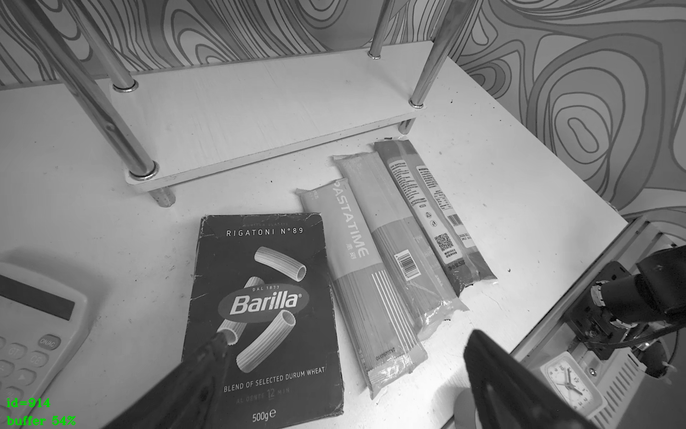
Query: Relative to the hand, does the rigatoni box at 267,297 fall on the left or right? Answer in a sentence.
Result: Horizontally, the rigatoni box at 267,297 is offset from the gripper to the left.
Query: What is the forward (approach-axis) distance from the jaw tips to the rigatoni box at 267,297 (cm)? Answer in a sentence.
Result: Projected onto the approach axis, the distance from the fingertips to the rigatoni box at 267,297 comes to 12.5 cm.
